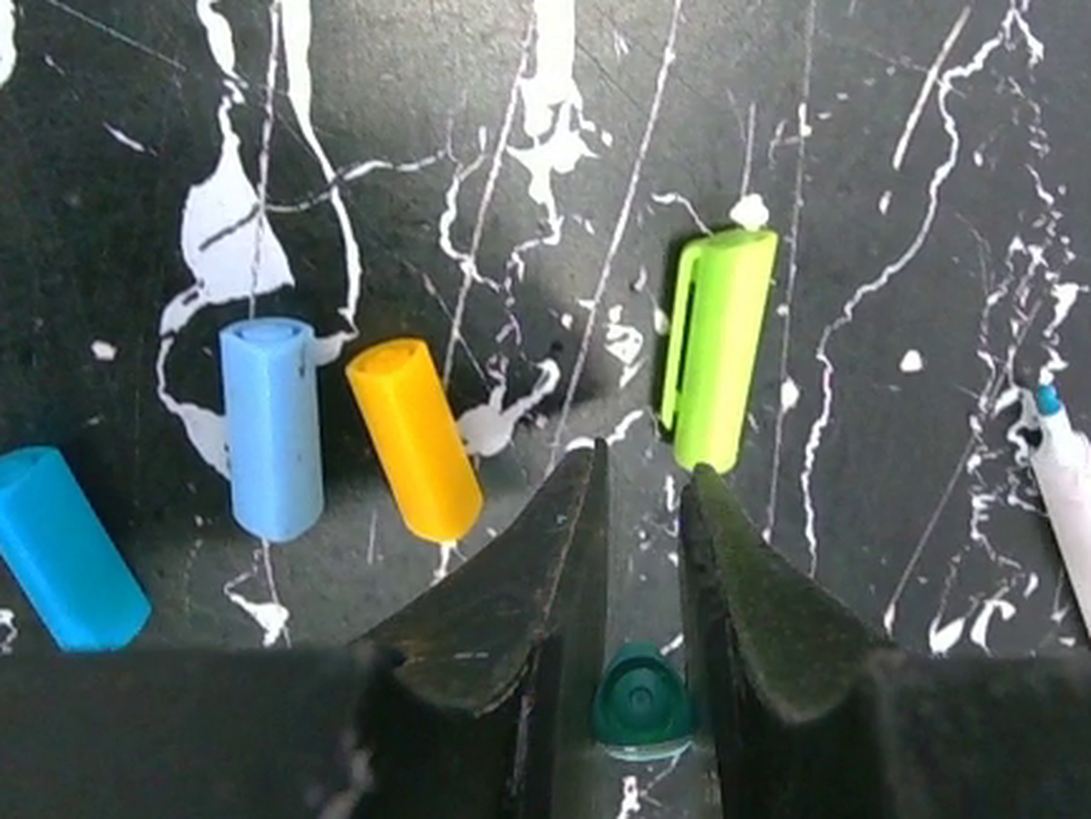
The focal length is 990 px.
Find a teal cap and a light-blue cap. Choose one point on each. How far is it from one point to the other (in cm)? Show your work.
Teal cap: pixel (638, 709), depth ≈ 11.9 cm
Light-blue cap: pixel (23, 495), depth ≈ 12.9 cm
Difference in the image plane ≈ 8.5 cm
Depth difference = 12.9 - 11.9 = 1.0 cm
Distance = √(difference in the image plane² + depth difference²) = √(8.5² + 1.0²) = 8.6 cm
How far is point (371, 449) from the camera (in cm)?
15.5
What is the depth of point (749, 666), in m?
0.073
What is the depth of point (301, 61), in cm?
13.1
